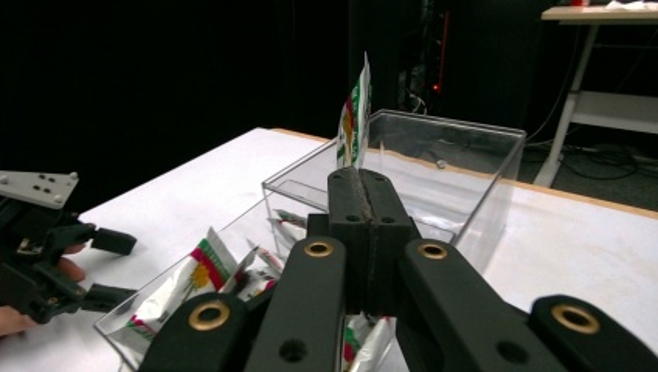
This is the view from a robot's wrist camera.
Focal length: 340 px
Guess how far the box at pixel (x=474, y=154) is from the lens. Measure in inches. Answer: Approximately 13.4 in.
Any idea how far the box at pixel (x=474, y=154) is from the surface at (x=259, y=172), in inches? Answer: Best guess: 12.3 in.
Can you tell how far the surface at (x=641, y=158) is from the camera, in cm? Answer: The camera is 165.9 cm from the surface at (x=641, y=158).
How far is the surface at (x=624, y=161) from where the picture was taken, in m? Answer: I'd estimate 1.647 m.
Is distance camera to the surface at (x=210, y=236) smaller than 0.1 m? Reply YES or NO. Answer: NO
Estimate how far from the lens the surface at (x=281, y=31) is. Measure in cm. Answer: It's roughly 136.6 cm from the lens.
